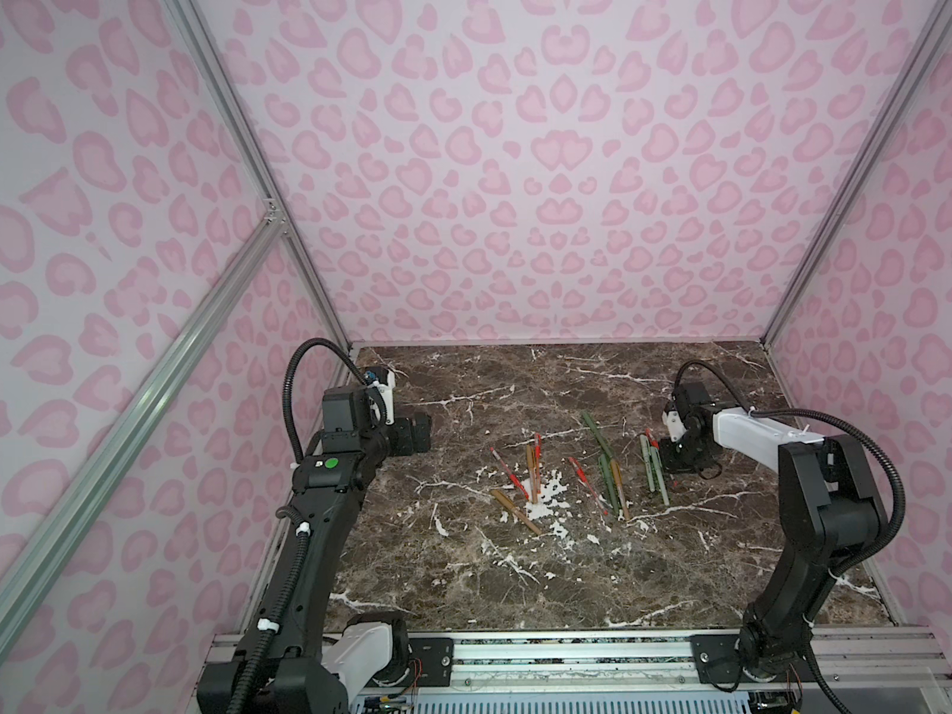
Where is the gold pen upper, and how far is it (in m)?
(531, 452), 1.004 m
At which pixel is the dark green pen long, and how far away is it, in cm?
(584, 413), 107.0 cm
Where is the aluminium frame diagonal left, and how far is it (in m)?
(228, 282), 0.787 m
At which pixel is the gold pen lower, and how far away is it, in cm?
(505, 501), 93.2 cm
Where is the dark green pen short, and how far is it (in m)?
(605, 467), 0.974 m
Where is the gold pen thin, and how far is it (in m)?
(615, 464), 0.986 m
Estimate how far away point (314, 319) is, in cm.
113.5
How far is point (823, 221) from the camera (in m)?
0.991
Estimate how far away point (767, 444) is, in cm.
58.7
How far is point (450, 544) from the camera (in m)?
0.879
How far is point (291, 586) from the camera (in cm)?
43.4
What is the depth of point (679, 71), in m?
0.795
